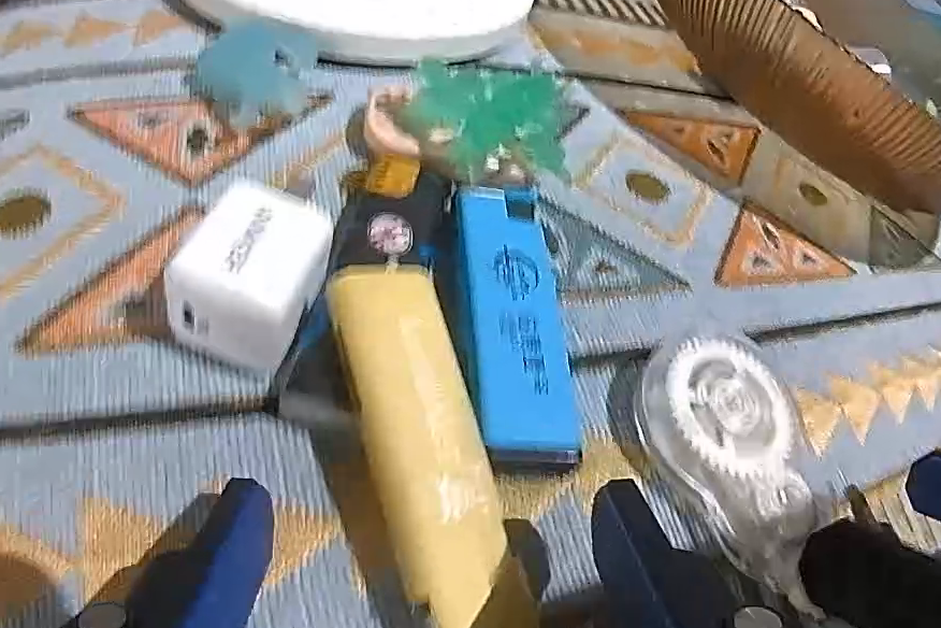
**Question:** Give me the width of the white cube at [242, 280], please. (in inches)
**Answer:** 1

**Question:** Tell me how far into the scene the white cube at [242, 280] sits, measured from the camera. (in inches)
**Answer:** 5

